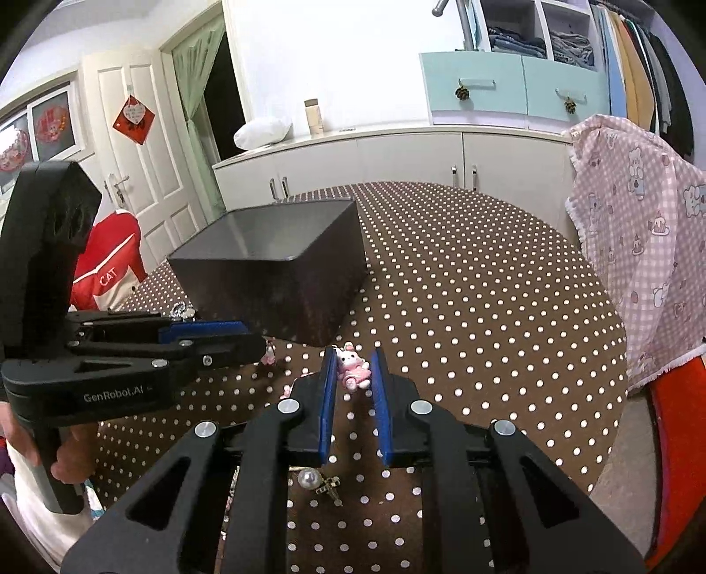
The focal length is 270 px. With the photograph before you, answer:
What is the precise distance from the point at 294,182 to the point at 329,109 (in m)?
0.55

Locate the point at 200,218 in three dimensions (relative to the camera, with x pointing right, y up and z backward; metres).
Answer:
(-1.291, 0.593, -2.023)

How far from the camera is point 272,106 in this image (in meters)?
1.30

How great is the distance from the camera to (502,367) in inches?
5.33

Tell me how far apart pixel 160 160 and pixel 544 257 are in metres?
2.25

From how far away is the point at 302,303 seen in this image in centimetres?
15.5

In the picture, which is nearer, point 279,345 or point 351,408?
point 351,408

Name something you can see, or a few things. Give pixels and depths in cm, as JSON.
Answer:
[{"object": "pink bunny charm", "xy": [351, 370], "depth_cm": 13.7}, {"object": "tin", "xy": [282, 282], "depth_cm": 15.0}, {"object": "pearl earring", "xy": [315, 481], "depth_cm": 10.0}]

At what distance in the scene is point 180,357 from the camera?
103 mm

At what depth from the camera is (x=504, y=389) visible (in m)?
0.12

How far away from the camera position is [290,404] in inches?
3.09

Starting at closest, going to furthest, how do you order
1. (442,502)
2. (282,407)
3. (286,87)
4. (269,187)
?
(442,502) → (282,407) → (269,187) → (286,87)

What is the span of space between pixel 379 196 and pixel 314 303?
0.959 ft

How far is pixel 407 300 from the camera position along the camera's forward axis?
0.20 meters

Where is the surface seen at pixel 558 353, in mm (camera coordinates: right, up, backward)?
(127, -40, -129)

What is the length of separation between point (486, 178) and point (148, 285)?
961mm

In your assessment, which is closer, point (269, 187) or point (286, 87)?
point (269, 187)

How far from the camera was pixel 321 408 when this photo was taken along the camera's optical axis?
7.9 centimetres
